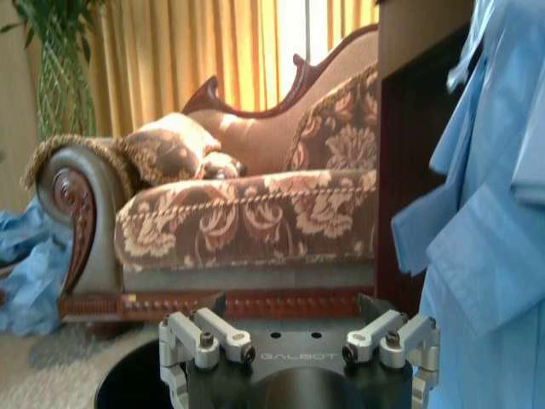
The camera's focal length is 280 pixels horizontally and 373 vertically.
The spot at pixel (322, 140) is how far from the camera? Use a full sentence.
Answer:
The spot at pixel (322, 140) sits 1.48 meters from the camera.
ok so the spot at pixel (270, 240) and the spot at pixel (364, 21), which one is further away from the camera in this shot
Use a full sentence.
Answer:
Depth comparison of the spot at pixel (270, 240) and the spot at pixel (364, 21): the farther is the spot at pixel (364, 21).
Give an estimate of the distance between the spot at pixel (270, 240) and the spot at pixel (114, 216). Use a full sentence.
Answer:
Going straight from the spot at pixel (270, 240) to the spot at pixel (114, 216) covers 0.59 meters.
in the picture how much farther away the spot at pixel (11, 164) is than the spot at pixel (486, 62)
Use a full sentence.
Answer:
How much farther the spot at pixel (11, 164) is than the spot at pixel (486, 62) from the camera: 2.12 meters.
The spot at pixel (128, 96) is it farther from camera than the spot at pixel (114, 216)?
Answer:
Yes
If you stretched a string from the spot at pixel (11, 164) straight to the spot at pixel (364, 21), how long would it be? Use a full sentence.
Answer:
The distance separating the spot at pixel (11, 164) and the spot at pixel (364, 21) is roughly 3.13 meters.
